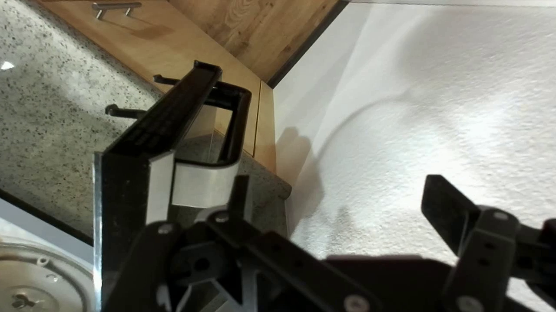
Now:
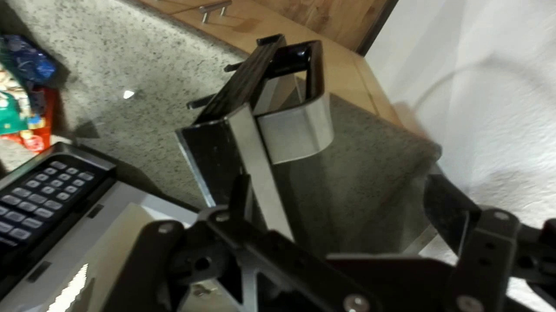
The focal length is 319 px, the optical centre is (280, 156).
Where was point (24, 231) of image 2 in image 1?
out of view
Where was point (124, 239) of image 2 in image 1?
out of view
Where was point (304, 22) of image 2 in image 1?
[224, 42]
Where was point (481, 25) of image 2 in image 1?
[345, 92]
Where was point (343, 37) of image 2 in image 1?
[258, 66]
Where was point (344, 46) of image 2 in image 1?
[256, 75]
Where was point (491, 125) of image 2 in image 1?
[324, 178]
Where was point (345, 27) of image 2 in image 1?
[261, 58]
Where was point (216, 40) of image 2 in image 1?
[87, 44]
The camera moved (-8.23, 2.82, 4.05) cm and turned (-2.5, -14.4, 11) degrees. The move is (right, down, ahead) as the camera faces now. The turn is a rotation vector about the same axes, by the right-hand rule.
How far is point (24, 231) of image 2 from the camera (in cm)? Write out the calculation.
In image 1: out of view, so can't triangulate
Depth by eye ≈ 35.9 cm
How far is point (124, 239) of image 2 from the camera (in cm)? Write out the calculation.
In image 1: out of view, so can't triangulate
Depth by eye ≈ 47.0 cm
